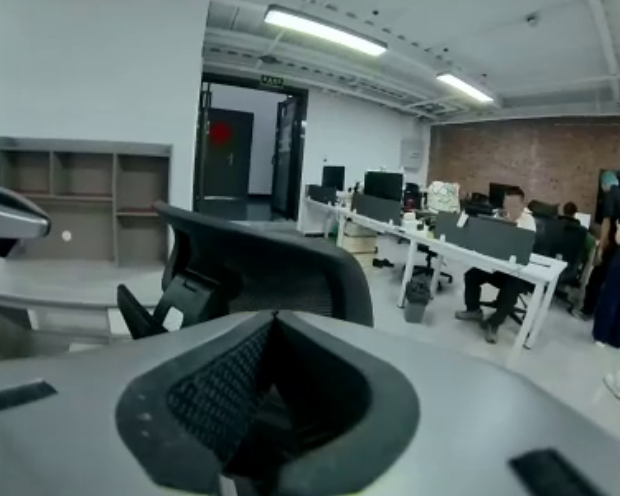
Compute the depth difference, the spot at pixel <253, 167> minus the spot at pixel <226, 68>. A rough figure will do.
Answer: about 130 cm
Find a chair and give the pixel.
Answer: <267, 266>
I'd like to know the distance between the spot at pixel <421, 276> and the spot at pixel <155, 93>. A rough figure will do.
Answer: about 320 cm
